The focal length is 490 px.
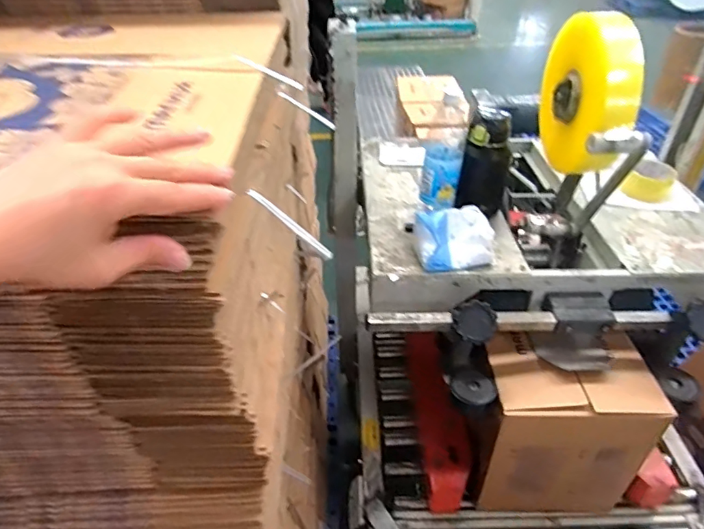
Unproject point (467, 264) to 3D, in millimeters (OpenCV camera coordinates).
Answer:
(190, -1, 804)

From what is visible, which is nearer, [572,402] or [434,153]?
[572,402]

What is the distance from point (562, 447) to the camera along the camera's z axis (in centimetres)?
82.7

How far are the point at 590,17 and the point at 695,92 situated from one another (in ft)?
1.50

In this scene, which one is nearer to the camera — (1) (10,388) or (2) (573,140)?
(1) (10,388)

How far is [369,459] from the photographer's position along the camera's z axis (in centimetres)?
105.8

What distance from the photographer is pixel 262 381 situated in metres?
0.55

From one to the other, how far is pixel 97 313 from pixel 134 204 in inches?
6.13

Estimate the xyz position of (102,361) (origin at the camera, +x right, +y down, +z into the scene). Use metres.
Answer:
(-0.220, 0.085, 0.433)

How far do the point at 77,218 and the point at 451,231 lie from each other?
2.080 ft

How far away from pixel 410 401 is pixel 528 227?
0.53 metres

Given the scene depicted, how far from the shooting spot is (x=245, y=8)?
800mm

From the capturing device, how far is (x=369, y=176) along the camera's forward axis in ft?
3.50

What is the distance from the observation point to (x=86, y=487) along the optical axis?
585 millimetres

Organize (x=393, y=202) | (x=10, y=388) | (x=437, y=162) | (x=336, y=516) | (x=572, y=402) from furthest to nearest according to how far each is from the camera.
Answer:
1. (x=336, y=516)
2. (x=393, y=202)
3. (x=437, y=162)
4. (x=572, y=402)
5. (x=10, y=388)

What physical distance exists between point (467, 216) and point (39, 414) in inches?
24.91

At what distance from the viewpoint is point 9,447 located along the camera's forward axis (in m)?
0.52

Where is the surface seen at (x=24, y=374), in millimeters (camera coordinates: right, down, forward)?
(-295, 98, 440)

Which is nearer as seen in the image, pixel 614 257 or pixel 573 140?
pixel 573 140

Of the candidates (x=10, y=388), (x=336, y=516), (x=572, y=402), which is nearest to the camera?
(x=10, y=388)

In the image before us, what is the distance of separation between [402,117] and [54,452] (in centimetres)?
172.9

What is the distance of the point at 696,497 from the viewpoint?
986 millimetres

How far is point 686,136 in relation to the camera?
1045 mm
